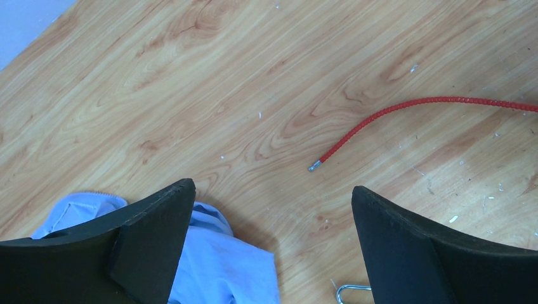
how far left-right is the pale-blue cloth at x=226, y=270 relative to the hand left by 4.1 cm
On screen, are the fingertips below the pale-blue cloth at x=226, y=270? no
